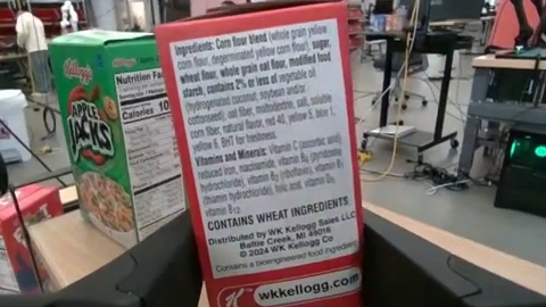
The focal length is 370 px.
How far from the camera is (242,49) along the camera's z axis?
0.081 m

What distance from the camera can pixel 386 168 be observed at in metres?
2.701

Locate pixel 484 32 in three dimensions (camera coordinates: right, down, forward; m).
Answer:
(1.712, -0.988, 3.149)

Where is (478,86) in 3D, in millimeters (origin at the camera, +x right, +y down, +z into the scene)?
(1322, -430, 2493)

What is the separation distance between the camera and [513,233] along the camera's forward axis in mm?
1949

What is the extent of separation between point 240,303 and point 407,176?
2.668 m

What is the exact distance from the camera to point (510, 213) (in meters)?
2.141

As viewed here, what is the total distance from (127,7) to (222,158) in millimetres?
5021

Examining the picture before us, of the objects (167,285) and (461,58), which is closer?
(167,285)

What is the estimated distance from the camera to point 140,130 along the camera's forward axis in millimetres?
194

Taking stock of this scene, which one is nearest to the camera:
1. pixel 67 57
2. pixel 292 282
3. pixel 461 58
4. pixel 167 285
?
pixel 167 285

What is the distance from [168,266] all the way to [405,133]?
3221 millimetres

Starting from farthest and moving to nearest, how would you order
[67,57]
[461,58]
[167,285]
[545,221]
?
1. [461,58]
2. [545,221]
3. [67,57]
4. [167,285]

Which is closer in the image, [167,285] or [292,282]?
[167,285]

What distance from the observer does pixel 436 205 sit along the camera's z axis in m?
2.218

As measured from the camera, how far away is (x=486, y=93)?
248.2 centimetres

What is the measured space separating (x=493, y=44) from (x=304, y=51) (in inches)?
138.75

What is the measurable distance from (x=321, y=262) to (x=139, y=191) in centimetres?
14.0

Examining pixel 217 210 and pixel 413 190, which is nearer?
pixel 217 210

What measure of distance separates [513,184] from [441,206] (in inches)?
15.32

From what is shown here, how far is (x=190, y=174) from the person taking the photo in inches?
3.31

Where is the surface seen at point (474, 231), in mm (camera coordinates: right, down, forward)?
(1034, 402, 1965)

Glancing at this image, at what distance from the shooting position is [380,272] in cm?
8.6
